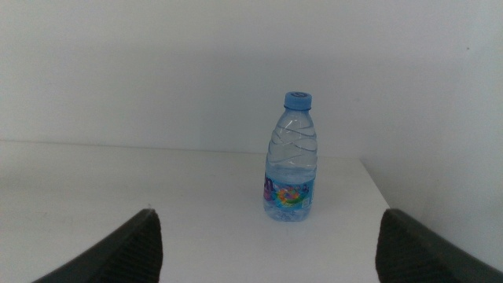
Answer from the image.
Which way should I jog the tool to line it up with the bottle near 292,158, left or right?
Right
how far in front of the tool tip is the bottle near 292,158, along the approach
Approximately 0.301m
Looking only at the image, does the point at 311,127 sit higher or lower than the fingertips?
Higher
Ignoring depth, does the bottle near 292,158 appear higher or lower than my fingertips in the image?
Higher
